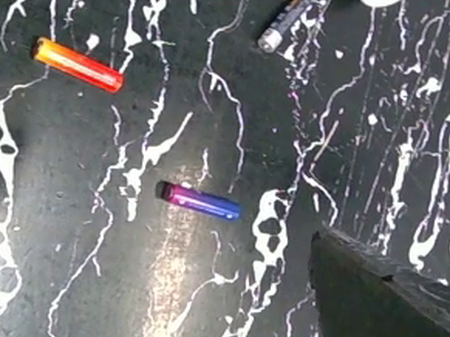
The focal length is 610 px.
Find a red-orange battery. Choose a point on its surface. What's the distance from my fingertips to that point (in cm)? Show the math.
Where the fingertips would meet: pixel (132, 236), depth ≈ 14.9 cm
Red-orange battery: pixel (47, 51), depth ≈ 27.3 cm
Forward = object depth − fingertip depth = 27.3 − 14.9 = 12.4 cm
Right of the fingertips ≈ -4.0 cm
Down from the fingertips ≈ -6.8 cm
Distance = √(forward² + right² + down²) = √(12.4² + (-4.0)² + (-6.8)²) = 14.7 cm
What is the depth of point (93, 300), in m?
0.306
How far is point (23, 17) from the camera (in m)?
0.276
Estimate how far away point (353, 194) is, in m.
0.373
